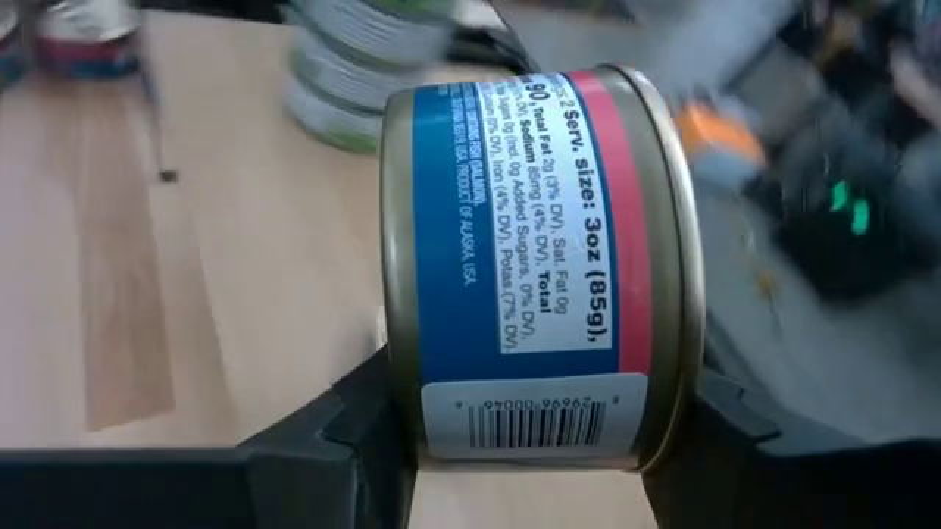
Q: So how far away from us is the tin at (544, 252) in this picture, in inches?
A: 2.7 in
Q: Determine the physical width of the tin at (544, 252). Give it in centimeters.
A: 4.6 cm
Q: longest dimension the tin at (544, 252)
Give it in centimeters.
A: 6.7 cm
